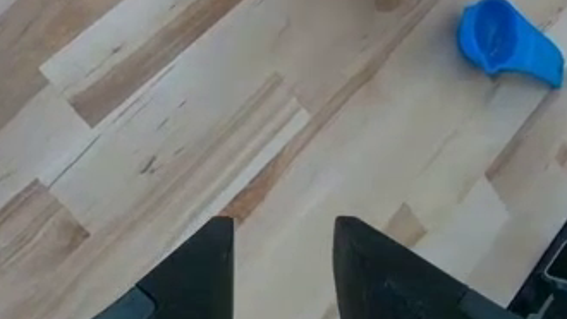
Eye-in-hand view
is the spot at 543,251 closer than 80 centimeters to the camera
Yes.
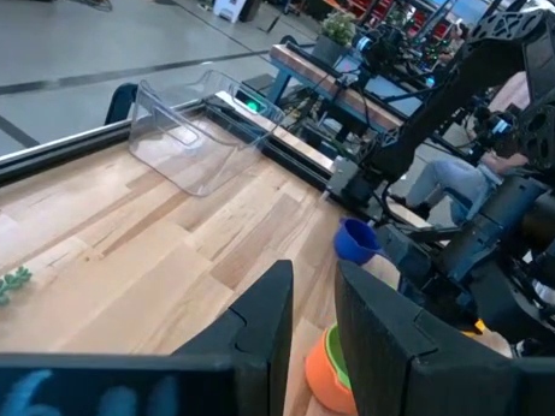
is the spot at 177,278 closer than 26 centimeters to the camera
No.
